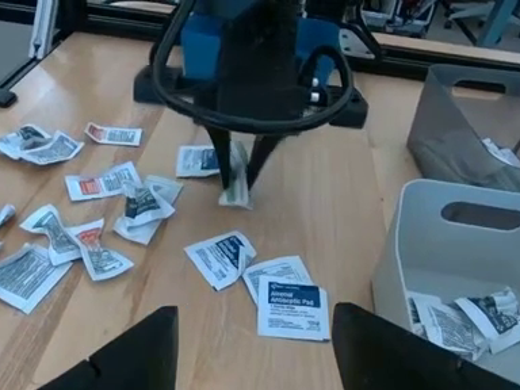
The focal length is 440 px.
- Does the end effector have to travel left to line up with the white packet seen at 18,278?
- Yes
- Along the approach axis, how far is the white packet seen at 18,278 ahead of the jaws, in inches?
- I'd say 7.1 inches.
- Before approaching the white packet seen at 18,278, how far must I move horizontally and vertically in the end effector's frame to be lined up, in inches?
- Shift 5.8 inches to the left and 2.9 inches down.
